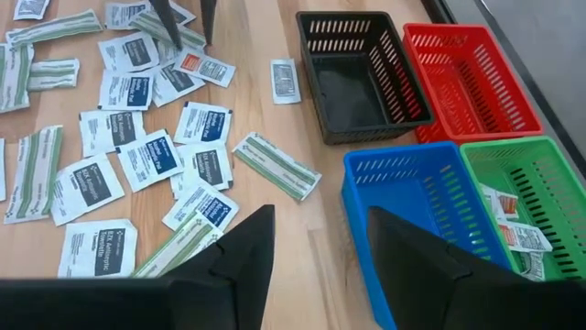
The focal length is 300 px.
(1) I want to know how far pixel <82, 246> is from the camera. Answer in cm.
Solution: Somewhere near 24.3 cm.
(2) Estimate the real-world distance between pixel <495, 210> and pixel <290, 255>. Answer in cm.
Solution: 21.2 cm
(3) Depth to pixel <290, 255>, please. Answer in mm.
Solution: I'd say 266 mm.
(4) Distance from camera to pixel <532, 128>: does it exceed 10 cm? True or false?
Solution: true
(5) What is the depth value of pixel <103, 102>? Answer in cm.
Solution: Roughly 30.1 cm from the viewpoint.
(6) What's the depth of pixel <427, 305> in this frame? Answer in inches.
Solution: Roughly 2.7 in from the viewpoint.
